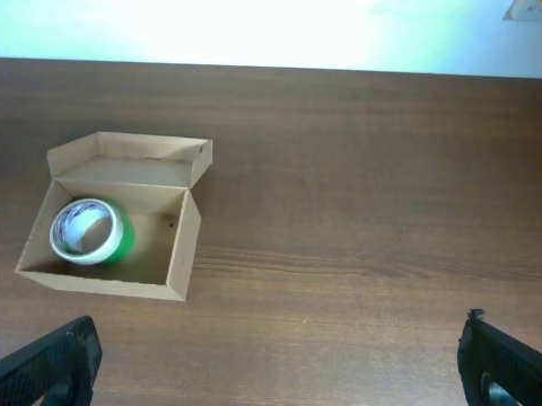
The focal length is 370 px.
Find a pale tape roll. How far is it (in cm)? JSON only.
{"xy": [81, 214], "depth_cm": 54.0}
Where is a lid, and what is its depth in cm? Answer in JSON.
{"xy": [106, 157], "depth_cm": 60.9}
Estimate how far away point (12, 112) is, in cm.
67.4
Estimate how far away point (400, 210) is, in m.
0.60
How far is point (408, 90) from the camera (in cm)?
71.7
